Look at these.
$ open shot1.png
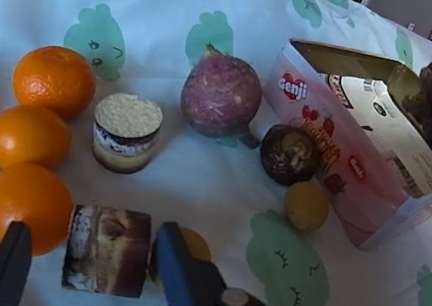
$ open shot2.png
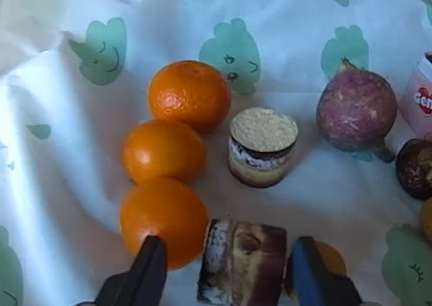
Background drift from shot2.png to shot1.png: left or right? Left
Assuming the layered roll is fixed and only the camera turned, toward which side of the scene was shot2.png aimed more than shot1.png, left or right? Left
